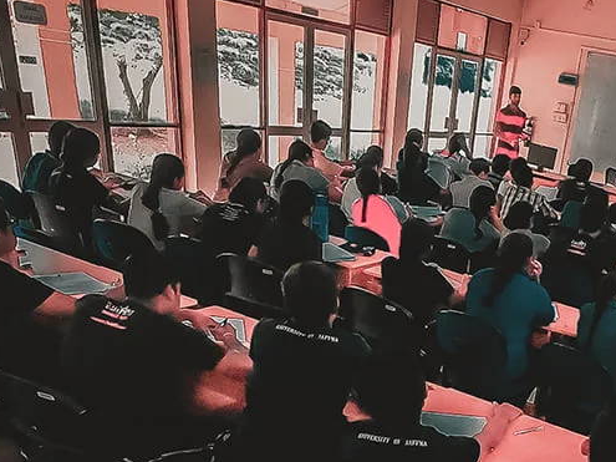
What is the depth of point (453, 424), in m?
2.197
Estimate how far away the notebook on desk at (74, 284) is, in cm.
293.5
